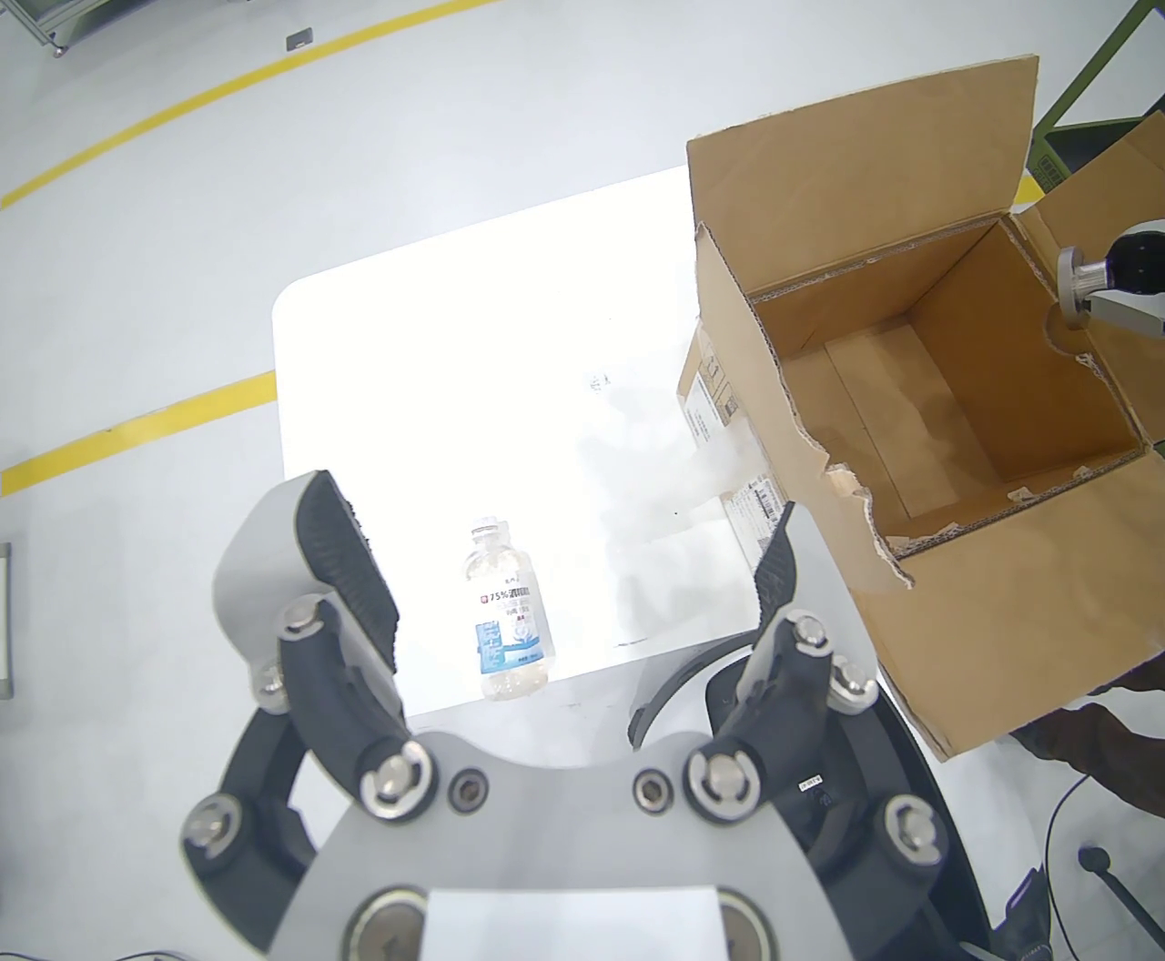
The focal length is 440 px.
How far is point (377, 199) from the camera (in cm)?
59.4
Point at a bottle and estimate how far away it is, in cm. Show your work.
Pixel: (508, 617)
Opposite edges: (490, 517), (522, 696)
Span in the image = √((522 − 490)² + (696 − 517)²) = 182 px
True span ≈ 17.9 cm
Depth = focal length × true span ÷ span in the image = 440 × 17.9 ÷ 182 = 43.3 cm
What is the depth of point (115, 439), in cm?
55.7
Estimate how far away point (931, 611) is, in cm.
25.2
